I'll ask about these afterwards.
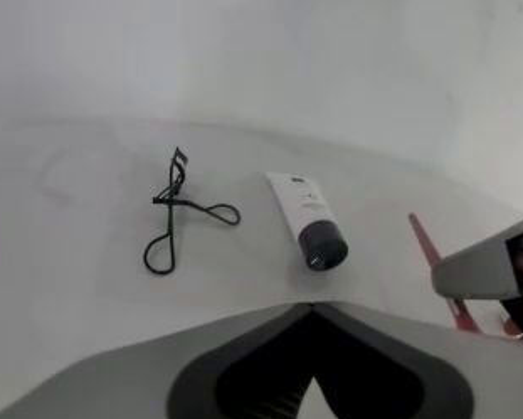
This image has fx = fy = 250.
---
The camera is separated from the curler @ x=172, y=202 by 7.8 inches.
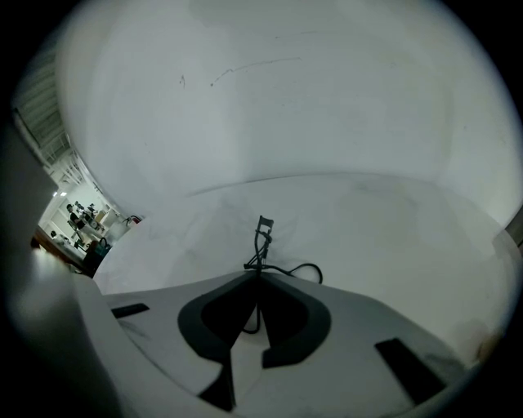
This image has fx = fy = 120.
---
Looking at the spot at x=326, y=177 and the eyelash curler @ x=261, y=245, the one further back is the spot at x=326, y=177.
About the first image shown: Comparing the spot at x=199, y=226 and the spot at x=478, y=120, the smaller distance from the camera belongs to the spot at x=199, y=226.
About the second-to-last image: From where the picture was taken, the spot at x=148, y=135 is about 10.7 inches away.
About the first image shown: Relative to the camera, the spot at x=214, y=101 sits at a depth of 12.1 inches.
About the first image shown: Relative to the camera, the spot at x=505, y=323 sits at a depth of 6.2 inches.
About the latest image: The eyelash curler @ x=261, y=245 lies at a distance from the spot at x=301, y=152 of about 6.1 inches.
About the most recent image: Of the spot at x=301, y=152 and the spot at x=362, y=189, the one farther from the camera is the spot at x=301, y=152.
